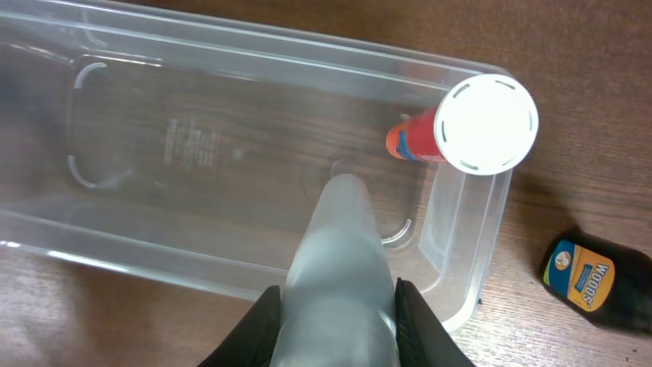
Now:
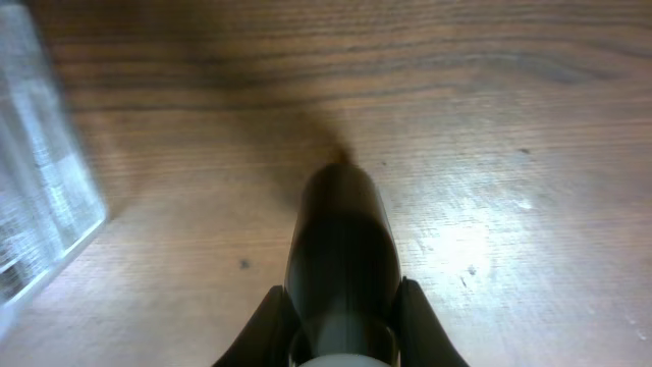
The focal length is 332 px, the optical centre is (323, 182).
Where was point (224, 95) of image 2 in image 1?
[515, 192]
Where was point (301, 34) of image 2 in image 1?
[570, 173]
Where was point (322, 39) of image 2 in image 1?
[580, 178]
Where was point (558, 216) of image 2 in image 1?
out of view
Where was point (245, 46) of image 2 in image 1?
[538, 171]
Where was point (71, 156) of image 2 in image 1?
[429, 203]
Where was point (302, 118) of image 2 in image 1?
[554, 216]
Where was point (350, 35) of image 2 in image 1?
[596, 180]
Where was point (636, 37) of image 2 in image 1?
out of view
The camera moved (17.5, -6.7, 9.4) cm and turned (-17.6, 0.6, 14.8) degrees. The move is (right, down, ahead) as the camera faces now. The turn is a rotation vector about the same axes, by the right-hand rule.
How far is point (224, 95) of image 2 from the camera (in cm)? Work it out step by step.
Match in image 1: (515, 192)
Lens distortion: small
With the camera's turn undone = (515, 192) rotated by (17.6, -0.6, -14.8) degrees = (505, 36)
Parallax in x = 505 - 224 = 281 px
Pixels from centre = 505 - 323 = 182 px
Depth = (focal length * move right - pixels from centre * move ahead) / parallax = (332 * 17.5 - 182 * 9.4) / 281 = (5810 - 1710.8) / 281 = 4099.2 / 281 = 14.6 cm
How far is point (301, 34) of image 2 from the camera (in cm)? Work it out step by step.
Match in image 1: (570, 173)
Lens distortion: small
With the camera's turn undone = (570, 173) rotated by (17.6, -0.6, -14.8) degrees = (561, -2)
Parallax in x = 561 - 301 = 260 px
Pixels from centre = 561 - 323 = 238 px
Depth = (focal length * move right - pixels from centre * move ahead) / parallax = (332 * 17.5 - 238 * 9.4) / 260 = (5810 - 2237.2) / 260 = 3572.8 / 260 = 13.7 cm
